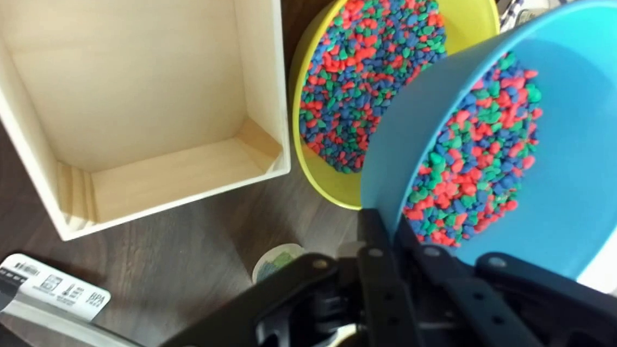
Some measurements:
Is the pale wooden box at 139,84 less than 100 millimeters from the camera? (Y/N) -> N
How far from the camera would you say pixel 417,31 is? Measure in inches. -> 11.6 inches
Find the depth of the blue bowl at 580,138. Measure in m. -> 0.218 meters
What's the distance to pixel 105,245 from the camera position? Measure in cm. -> 28.4 centimeters
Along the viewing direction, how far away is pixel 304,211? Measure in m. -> 0.367 meters
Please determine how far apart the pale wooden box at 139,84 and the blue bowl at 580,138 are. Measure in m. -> 0.253 meters
